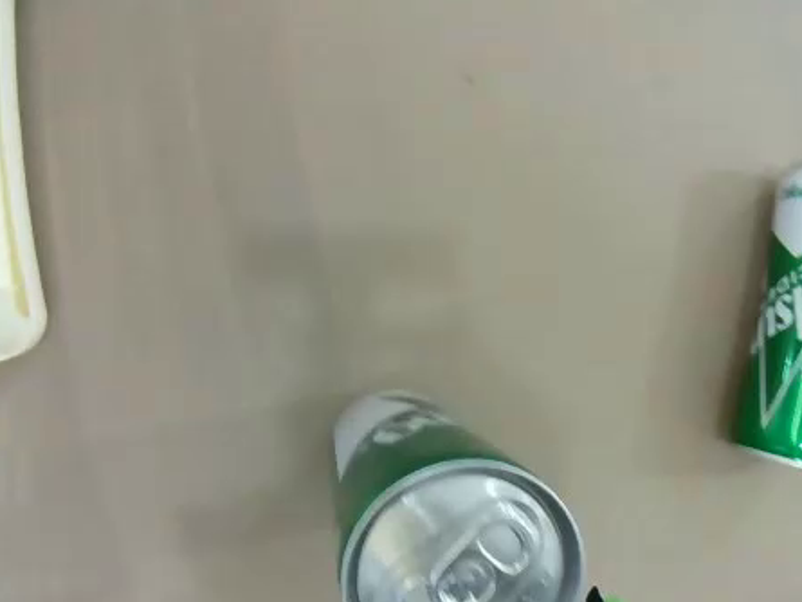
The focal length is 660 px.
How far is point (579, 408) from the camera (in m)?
0.263
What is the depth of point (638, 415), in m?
0.266
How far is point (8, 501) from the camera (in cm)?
24.1
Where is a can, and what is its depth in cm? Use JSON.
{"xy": [460, 559], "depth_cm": 12.8}
